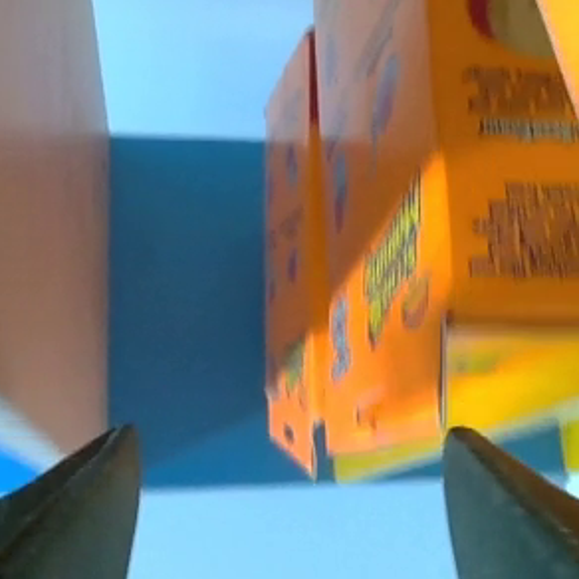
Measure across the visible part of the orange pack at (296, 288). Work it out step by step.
True size ≈ 15.2 cm
Opposite edges: (296, 50), (296, 459)
Apparent size = 459 - 50 = 409 px
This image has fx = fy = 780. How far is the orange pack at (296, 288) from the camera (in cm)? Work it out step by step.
Depth = focal length × true size / apparent size = 780 × 15.2 / 409 = 29.0 cm
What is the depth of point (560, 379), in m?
0.19
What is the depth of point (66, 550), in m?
0.10
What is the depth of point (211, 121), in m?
0.56
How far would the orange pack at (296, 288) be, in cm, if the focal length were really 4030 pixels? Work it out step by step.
Depth = focal length × true size / apparent size = 4030 × 15.2 / 409 = 149.8 cm
